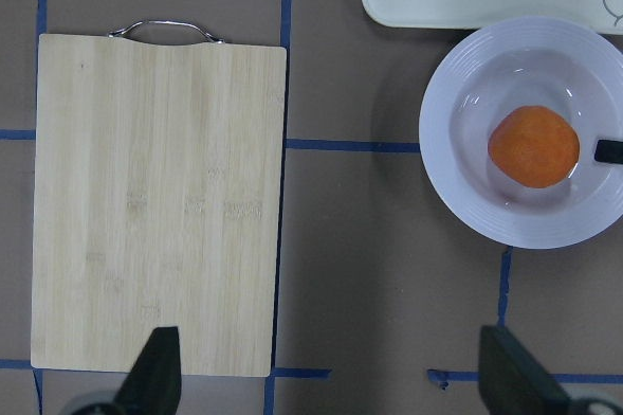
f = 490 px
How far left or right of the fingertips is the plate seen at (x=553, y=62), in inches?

9.7 to the right

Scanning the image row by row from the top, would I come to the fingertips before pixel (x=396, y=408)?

Yes.

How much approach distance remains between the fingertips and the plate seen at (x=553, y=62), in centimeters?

33.7

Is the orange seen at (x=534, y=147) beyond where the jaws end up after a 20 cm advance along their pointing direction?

Yes.

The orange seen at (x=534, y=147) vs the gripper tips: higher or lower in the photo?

Higher.

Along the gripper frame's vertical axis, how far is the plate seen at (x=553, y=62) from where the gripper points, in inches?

4.7 up

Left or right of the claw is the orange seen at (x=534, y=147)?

right

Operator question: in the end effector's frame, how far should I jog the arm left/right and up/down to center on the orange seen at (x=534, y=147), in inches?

8.4 to the right, 1.5 up

